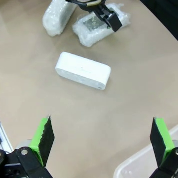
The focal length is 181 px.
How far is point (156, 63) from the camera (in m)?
0.523
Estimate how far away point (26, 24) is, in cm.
57.6
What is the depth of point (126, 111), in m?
0.465
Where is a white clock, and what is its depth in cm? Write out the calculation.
Pixel: (83, 70)
Endpoints: (57, 61), (108, 79)
Size in the image = √((108 - 57)² + (79 - 61)²) = 54 px
Real size ≈ 13.4 cm
Distance = focal length × real size / size in the image = 181 × 13.4 / 54 = 44.9 cm
